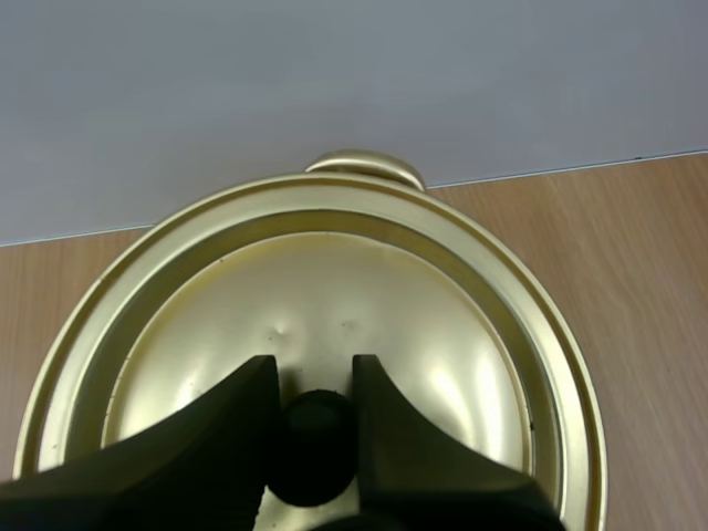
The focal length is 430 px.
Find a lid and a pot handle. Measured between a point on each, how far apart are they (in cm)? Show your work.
Lid: at (321, 266), depth ≈ 14.9 cm
Pot handle: at (350, 160), depth ≈ 15.0 cm
Offset across the image ≈ 3.8 cm
Depth offset = 15.0 - 14.9 = 0.1 cm
Distance = √(offset across the image² + depth offset²) = √(3.8² + 0.1²) = 3.8 cm
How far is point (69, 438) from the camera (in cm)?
12.6
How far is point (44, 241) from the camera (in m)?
0.243
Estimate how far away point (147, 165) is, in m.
0.190
